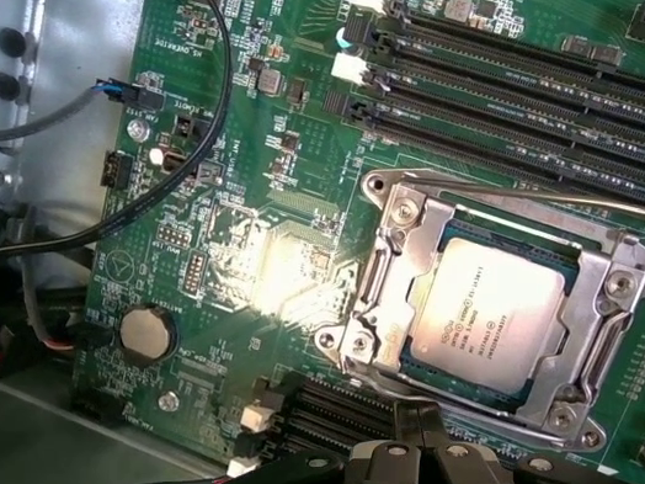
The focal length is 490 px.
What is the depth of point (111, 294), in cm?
18.4
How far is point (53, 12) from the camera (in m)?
0.188
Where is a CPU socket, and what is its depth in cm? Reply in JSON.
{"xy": [497, 301], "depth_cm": 15.0}
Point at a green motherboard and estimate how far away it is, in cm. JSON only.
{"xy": [254, 253], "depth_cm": 17.1}
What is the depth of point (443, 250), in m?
0.152
